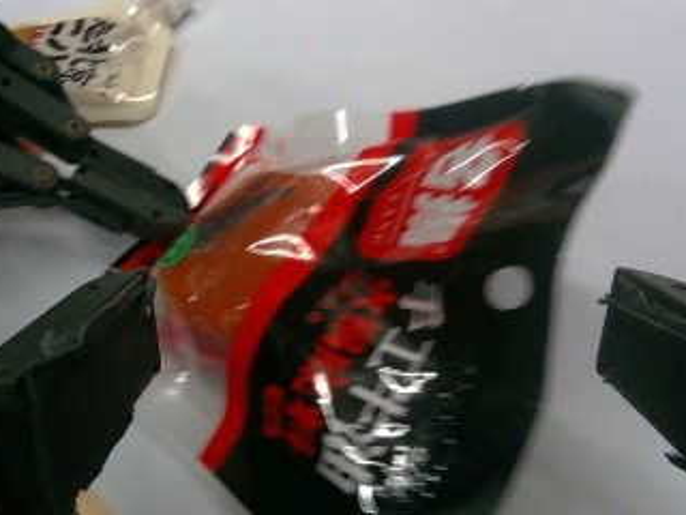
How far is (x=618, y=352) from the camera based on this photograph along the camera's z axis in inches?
3.35

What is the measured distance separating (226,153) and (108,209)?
0.059 m

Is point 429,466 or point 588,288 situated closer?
point 429,466

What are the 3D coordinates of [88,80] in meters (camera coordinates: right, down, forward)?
(-0.124, -0.086, 0.224)

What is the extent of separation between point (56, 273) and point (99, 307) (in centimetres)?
13.8

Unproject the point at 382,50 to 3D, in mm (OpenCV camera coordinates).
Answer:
(19, -98, 220)

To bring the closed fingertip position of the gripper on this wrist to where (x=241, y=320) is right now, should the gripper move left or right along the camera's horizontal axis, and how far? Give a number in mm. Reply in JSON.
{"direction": "left", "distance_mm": 35}

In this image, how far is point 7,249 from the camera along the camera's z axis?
7.73 inches

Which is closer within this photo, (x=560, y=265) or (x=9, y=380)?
(x=9, y=380)

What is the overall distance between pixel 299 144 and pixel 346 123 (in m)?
0.022

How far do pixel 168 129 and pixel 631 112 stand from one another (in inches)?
7.68

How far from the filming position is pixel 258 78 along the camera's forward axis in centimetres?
22.5

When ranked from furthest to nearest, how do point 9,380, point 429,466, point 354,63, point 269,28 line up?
point 269,28 > point 354,63 > point 429,466 > point 9,380

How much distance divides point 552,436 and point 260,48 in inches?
8.44

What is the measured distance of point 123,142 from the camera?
0.708 feet

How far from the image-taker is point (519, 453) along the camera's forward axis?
0.131 metres

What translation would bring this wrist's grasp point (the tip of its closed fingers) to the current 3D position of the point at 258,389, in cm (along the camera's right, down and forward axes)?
(-3.0, 3.0, 1.5)

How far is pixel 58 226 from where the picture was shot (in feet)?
0.652

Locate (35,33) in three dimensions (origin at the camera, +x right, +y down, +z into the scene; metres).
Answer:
(-0.165, -0.120, 0.245)

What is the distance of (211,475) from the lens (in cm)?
14.0

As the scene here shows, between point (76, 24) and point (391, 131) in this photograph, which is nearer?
point (391, 131)

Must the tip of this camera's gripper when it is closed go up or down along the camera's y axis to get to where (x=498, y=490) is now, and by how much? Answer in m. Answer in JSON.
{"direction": "down", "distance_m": 0.052}

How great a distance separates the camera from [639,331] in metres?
0.080

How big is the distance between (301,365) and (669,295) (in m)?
0.084

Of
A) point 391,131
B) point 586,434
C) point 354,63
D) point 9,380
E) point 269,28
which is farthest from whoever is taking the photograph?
point 269,28

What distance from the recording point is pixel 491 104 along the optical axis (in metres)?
0.187

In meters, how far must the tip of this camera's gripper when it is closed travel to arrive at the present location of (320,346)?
0.026
